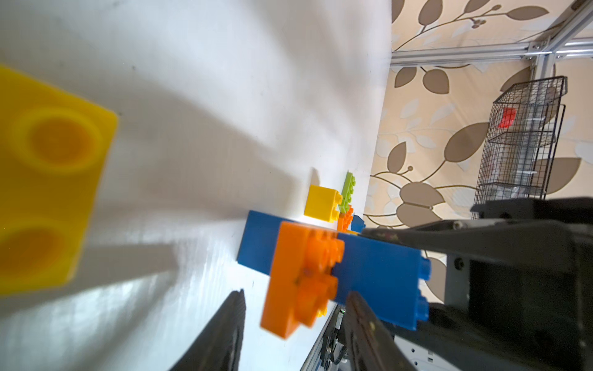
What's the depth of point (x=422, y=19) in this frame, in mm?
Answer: That's 578 mm.
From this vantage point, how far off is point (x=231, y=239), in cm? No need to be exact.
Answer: Approximately 12 cm.
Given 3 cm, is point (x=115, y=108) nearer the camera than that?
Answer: no
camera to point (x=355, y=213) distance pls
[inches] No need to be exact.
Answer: It's roughly 21 in from the lens.
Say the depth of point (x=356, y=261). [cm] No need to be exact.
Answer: It's roughly 11 cm from the lens.
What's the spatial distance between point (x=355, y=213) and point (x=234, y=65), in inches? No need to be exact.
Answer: Approximately 19 in.
